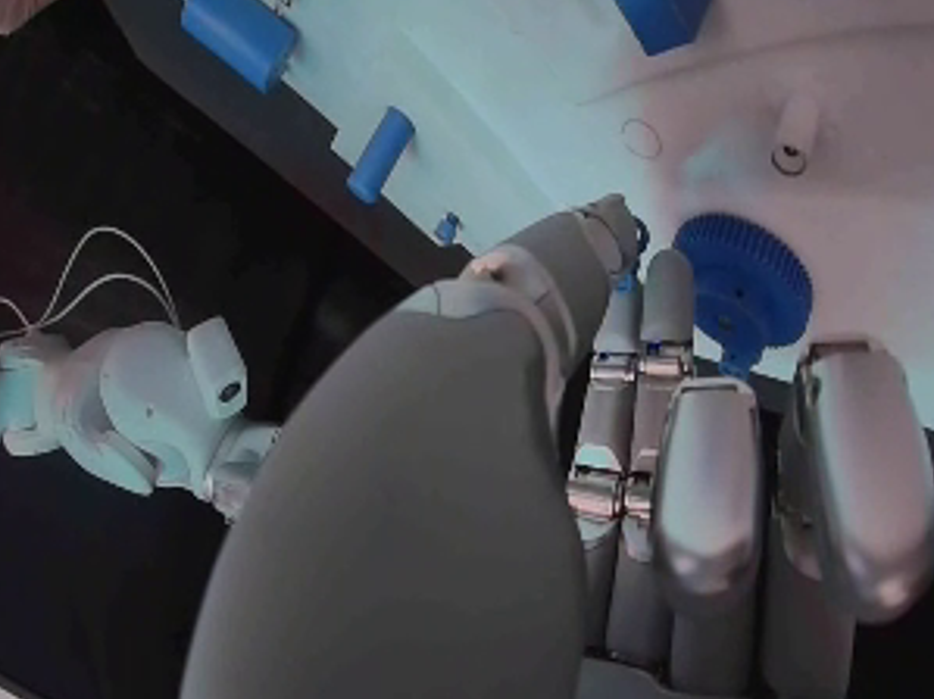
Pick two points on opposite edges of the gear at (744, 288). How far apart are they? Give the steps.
Actual size ≈ 5.4 cm
Opposite edges: (694, 215), (783, 344)
Apparent size = √((783 − 694)² + (344 − 215)²) = 157 px
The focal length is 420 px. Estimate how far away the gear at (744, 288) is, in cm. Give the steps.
Distance from the camera = focal length × actual size ÷ apparent size = 420 × 5.4 ÷ 157 = 14.4 cm
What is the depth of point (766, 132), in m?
0.098
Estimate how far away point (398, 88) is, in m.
0.164
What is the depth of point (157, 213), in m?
0.605
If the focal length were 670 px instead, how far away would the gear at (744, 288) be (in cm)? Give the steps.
Distance from the camera = focal length × actual size ÷ apparent size = 670 × 5.4 ÷ 157 = 23.0 cm
